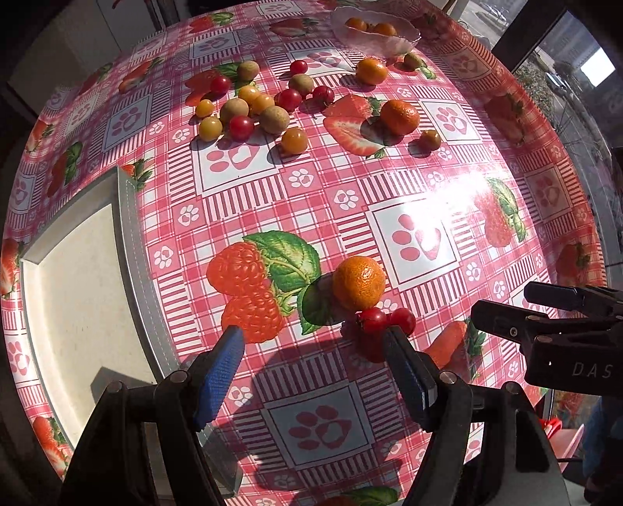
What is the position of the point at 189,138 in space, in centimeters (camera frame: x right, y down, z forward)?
(-12.3, -12.5, 19.0)

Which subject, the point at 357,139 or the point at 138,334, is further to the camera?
the point at 357,139

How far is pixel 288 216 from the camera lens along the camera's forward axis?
0.184 metres

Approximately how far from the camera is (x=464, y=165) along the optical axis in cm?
20.9

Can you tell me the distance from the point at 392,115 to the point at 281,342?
217mm

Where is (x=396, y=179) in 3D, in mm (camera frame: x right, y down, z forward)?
(73, -77, 195)

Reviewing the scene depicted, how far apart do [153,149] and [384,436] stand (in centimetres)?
34.9

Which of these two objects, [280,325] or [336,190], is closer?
[280,325]

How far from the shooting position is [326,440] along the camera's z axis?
0.517ft

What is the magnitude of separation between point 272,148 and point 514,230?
275 millimetres

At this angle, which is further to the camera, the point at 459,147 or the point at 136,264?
the point at 459,147

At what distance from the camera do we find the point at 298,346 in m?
0.169

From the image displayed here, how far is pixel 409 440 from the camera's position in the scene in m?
0.160

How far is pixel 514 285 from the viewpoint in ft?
0.629

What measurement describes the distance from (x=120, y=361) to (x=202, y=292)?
111mm

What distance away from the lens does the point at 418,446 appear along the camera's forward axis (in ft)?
0.521

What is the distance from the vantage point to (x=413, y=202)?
194mm

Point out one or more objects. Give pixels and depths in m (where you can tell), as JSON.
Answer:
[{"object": "white tray", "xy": [74, 288]}, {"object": "glass bowl", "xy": [375, 36]}, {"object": "brown fruit", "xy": [429, 139], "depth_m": 0.192}, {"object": "mandarin", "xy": [358, 281], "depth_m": 0.146}]
